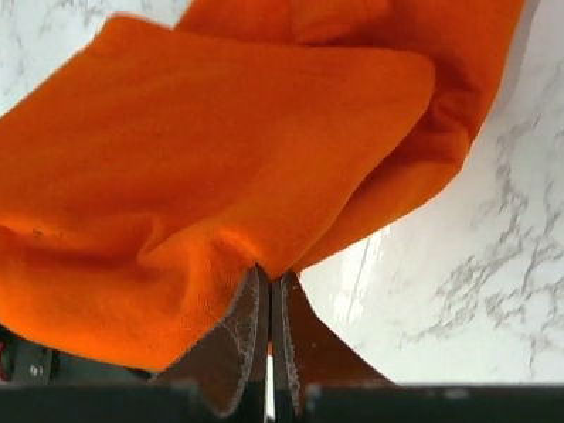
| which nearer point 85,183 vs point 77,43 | point 85,183 |
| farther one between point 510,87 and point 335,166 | point 510,87 |
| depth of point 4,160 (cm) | 19.7 |
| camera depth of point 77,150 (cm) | 20.5 |
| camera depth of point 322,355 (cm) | 8.8 |
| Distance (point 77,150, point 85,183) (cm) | 1.8 |
